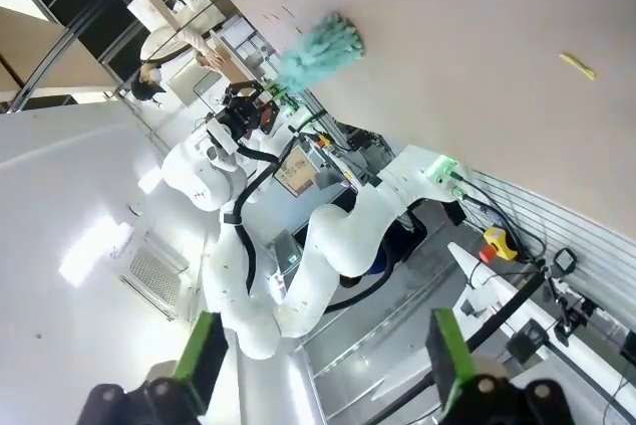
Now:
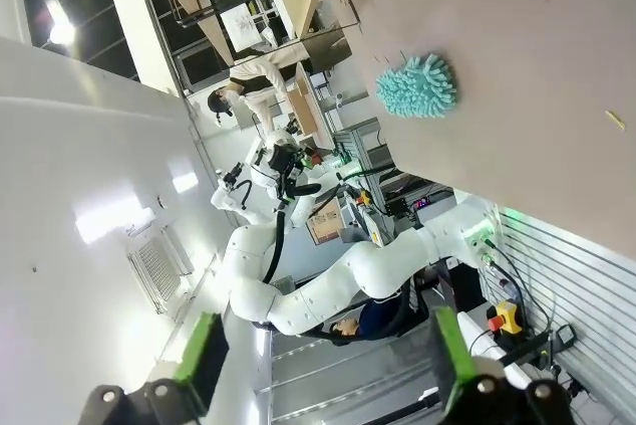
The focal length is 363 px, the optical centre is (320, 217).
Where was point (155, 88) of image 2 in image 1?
[92, 102]
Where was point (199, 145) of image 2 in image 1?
[153, 137]
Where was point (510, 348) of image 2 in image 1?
[511, 274]
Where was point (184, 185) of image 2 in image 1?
[150, 183]
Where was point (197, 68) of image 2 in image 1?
[124, 65]
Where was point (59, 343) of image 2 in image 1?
[89, 392]
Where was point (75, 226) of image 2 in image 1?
[59, 273]
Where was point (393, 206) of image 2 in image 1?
[356, 139]
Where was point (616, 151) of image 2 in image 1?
[583, 107]
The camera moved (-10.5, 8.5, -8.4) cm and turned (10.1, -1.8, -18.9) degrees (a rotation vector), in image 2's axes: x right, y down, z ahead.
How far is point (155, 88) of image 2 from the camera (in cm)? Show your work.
In image 1: (92, 102)
Lens distortion: too large to triangulate
Estimated depth ≈ 447.5 cm
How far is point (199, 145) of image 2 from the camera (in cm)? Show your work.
In image 1: (153, 137)
Lens distortion: too large to triangulate
Estimated depth ≈ 551.2 cm
